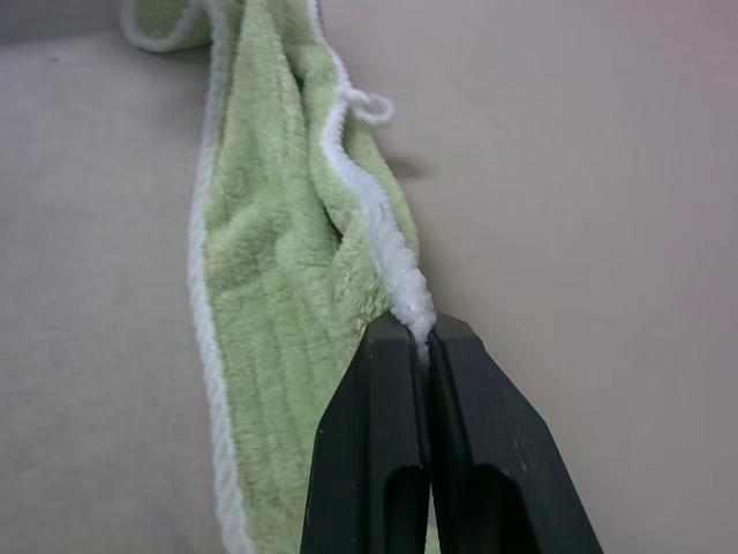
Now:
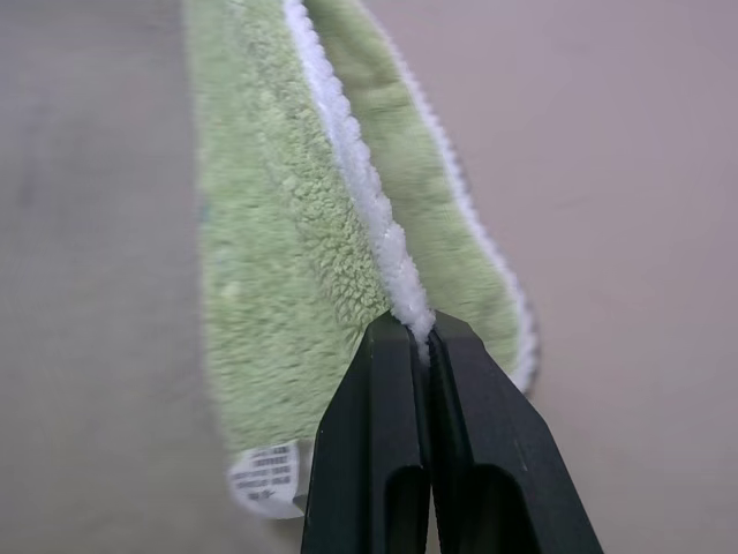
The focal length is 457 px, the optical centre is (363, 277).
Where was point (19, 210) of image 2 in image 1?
out of view
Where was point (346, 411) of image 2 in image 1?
on the gripper
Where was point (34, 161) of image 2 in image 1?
out of view
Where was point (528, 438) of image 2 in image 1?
on the gripper
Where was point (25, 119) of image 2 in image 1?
out of view
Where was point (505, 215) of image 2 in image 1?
hidden
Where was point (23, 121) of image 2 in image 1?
out of view
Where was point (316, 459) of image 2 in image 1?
on the gripper
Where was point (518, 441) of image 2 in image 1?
on the gripper
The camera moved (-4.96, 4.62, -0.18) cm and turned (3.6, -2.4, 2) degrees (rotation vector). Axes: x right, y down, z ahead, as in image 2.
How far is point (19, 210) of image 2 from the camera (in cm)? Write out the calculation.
Same point in image 1: out of view, so can't triangulate
Depth by eye ≈ 21.2 cm
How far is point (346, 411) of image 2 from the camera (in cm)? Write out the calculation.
Same point in image 1: it moves with the camera, so can't triangulate
Depth by eye ≈ 6.8 cm
